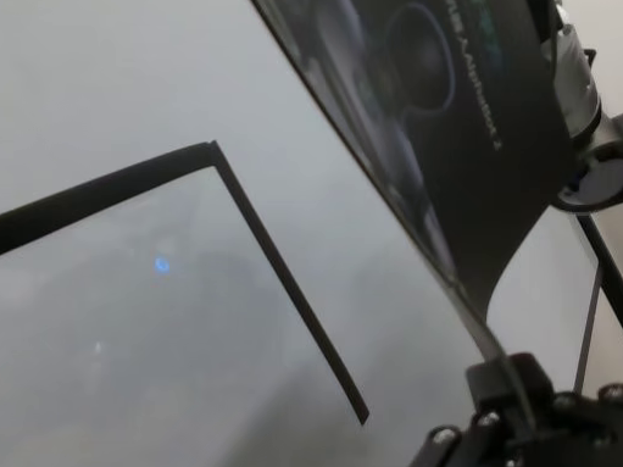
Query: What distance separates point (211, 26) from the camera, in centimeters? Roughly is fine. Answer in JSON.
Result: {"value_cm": 54}
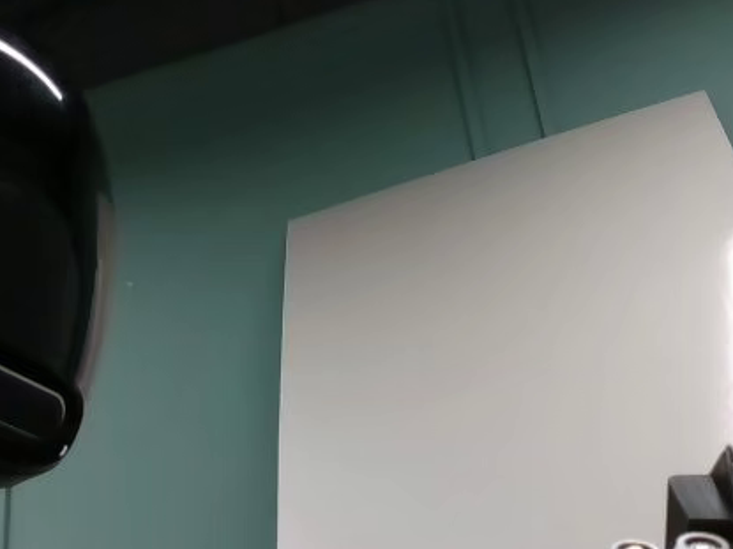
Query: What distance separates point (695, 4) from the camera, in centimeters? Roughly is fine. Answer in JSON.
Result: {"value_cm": 208}
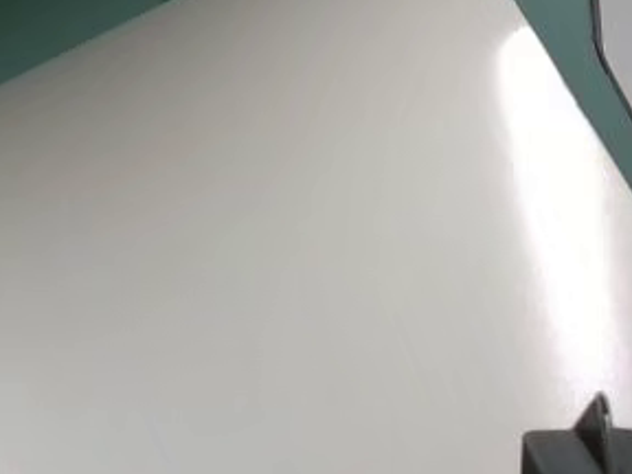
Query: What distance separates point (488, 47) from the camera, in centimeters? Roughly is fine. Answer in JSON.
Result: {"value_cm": 174}
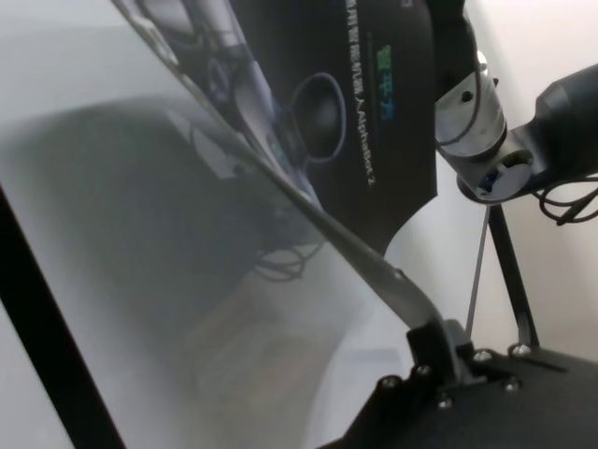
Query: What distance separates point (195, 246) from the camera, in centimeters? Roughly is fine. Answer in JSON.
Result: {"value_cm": 26}
